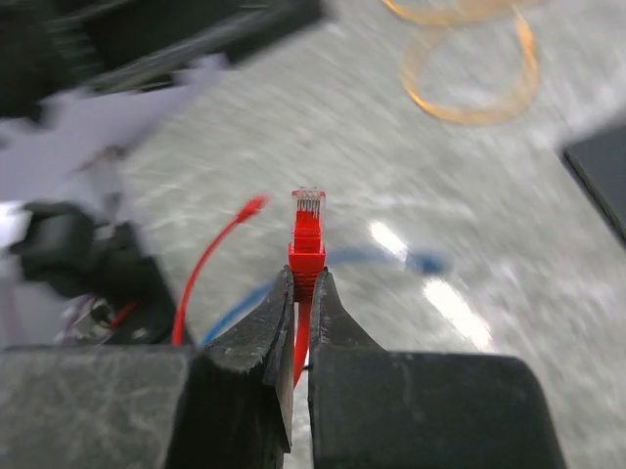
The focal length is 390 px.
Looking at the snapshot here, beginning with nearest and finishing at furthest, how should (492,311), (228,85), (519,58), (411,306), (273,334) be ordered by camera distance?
(273,334) → (492,311) → (411,306) → (519,58) → (228,85)

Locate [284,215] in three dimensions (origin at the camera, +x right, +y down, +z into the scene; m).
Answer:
(-0.042, -0.019, 0.447)

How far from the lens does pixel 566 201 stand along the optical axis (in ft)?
1.105

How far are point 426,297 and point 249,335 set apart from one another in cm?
28.9

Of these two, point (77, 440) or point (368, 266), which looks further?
point (368, 266)

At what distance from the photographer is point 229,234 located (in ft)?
1.529

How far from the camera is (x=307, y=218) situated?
13.6cm

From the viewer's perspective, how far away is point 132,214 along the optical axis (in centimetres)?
55.0

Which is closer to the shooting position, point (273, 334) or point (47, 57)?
point (273, 334)

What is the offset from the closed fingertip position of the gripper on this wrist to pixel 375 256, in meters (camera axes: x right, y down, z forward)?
(0.060, 0.006, 0.234)

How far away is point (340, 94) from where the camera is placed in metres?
0.494

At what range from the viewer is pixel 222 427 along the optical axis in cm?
4.7

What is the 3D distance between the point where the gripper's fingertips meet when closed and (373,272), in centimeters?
23.6

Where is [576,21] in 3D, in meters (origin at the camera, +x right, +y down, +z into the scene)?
(0.274, -0.226, 0.408)

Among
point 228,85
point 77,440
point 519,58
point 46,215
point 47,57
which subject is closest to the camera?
point 77,440

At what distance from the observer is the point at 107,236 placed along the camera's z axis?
0.535 meters

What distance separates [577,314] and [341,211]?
23.2 centimetres

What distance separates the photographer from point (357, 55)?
1.679 feet

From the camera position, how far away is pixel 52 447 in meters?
0.029

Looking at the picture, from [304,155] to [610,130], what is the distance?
30.5cm

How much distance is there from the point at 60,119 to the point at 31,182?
12.2 cm

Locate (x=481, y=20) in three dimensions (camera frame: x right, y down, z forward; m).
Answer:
(0.194, -0.255, 0.458)

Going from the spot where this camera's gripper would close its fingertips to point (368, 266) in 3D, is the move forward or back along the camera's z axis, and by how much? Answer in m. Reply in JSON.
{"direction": "forward", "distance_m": 0.232}

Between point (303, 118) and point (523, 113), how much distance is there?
25.6cm

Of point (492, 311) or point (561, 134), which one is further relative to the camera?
point (561, 134)

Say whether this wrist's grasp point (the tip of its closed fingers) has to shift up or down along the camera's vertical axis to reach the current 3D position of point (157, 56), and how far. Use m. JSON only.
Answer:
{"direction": "up", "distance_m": 0.085}

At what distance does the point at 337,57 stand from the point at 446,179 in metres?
0.252
